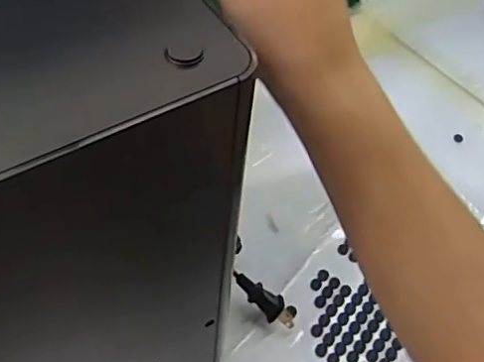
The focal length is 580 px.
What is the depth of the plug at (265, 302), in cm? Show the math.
Opposite edges: (233, 271), (293, 326)
True size ≈ 6.6 cm
Size in the image = √((293 - 233)² + (326 - 271)²) = 81 px
Depth = focal length · true size / size in the image = 580 · 6.6 / 81 = 47.3 cm
